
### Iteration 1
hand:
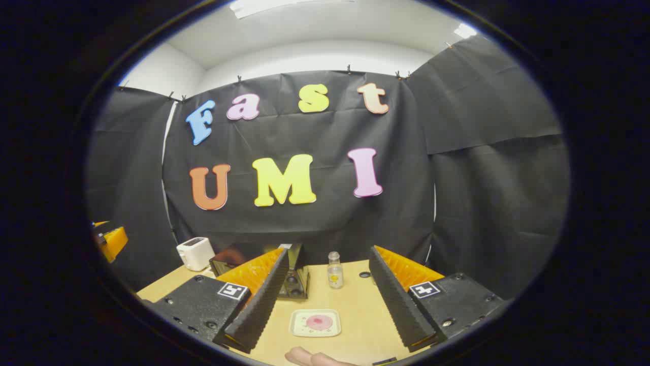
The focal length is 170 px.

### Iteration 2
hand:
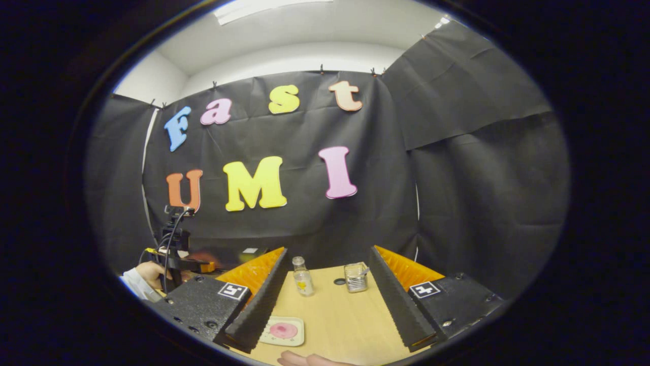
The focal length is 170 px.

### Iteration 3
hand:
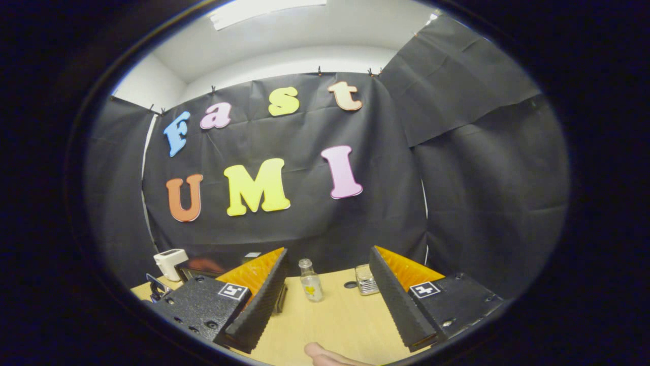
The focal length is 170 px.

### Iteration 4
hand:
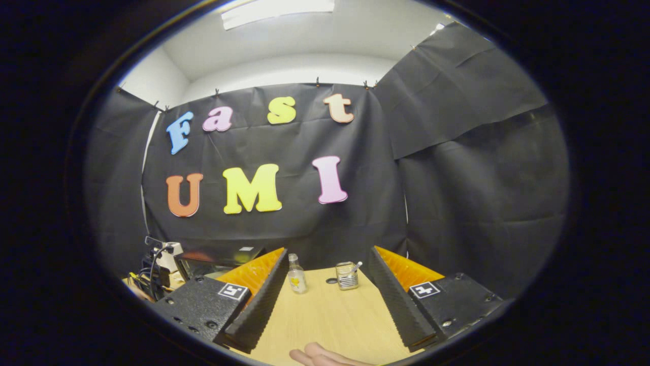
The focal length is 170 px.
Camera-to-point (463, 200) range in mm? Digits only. 513
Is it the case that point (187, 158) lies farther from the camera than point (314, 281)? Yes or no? Yes.
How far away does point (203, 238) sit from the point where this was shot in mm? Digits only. 735
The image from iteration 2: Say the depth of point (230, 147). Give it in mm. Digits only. 810
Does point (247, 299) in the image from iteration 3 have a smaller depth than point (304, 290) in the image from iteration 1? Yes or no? Yes.
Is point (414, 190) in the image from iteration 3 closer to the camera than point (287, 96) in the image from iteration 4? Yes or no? Yes.
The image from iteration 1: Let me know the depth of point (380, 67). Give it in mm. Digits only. 930
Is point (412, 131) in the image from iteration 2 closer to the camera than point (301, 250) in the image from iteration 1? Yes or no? No.
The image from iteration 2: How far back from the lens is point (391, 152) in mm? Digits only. 883
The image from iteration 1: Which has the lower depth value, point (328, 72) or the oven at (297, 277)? oven at (297, 277)
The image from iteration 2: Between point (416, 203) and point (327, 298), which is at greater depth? point (416, 203)
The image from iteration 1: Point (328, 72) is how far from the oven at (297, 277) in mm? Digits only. 1335
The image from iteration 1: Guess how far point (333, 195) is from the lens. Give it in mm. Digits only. 887
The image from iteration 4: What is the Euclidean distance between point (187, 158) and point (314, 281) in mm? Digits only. 1120
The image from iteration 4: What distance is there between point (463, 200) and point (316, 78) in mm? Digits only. 1377
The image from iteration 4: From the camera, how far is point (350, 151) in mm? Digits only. 952
